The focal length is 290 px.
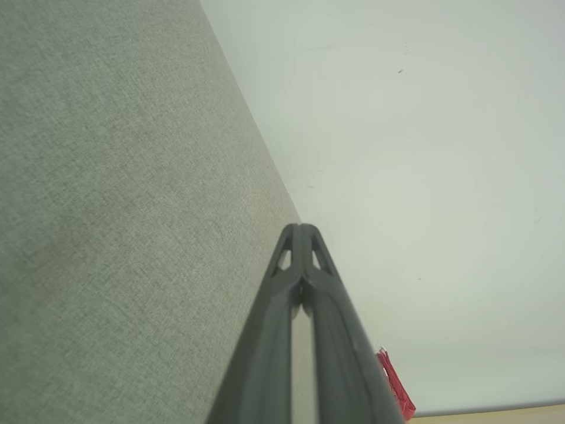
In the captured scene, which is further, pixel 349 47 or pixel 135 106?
pixel 349 47

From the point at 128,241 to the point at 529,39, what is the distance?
0.693 metres

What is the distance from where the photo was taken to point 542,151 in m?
0.567

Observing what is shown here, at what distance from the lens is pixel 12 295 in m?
0.114

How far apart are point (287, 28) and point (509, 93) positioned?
0.445 metres

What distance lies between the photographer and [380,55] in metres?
0.532

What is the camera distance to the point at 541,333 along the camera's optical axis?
796mm

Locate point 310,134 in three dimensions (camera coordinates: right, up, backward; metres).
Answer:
(0.060, 0.166, -0.619)

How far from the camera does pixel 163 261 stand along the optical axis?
0.189 metres

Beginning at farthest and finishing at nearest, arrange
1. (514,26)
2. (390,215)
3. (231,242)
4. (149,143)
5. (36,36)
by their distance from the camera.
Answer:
(390,215)
(514,26)
(231,242)
(149,143)
(36,36)

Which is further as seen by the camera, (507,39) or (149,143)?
(507,39)

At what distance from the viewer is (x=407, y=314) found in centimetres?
87.0

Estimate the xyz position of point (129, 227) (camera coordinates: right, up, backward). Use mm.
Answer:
(-93, -9, -173)

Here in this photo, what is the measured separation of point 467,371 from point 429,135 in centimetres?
90.7

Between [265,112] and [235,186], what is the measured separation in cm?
33.4

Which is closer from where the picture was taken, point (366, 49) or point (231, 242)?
point (231, 242)

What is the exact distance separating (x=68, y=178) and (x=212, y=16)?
505mm

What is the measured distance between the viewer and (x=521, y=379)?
0.961 metres

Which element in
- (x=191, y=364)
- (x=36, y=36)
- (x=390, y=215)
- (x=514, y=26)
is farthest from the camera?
(x=390, y=215)

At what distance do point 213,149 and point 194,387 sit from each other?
216 mm

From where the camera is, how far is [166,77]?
0.254 m

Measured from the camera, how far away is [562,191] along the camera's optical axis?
0.579 m

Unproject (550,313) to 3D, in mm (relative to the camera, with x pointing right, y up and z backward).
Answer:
(761, -288, -749)
